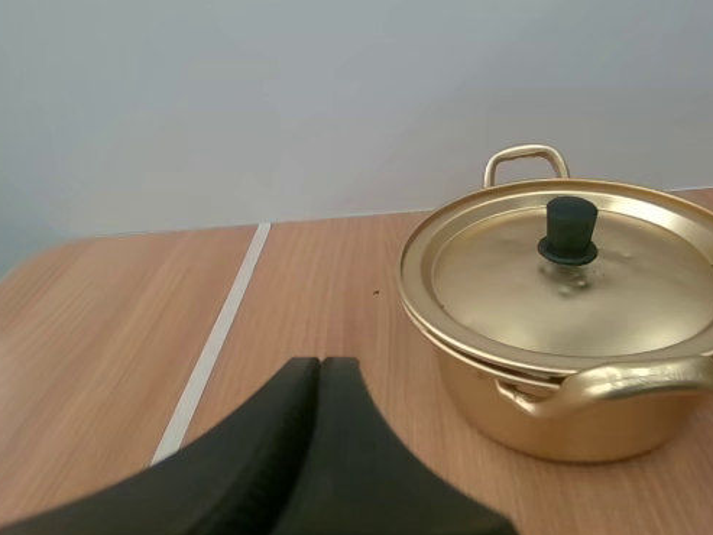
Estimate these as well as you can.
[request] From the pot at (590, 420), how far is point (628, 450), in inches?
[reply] about 1.5 in
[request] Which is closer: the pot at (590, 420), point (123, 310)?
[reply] the pot at (590, 420)
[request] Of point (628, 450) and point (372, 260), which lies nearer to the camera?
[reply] point (628, 450)
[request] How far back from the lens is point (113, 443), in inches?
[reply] about 12.3 in
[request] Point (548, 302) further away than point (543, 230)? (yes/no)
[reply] no
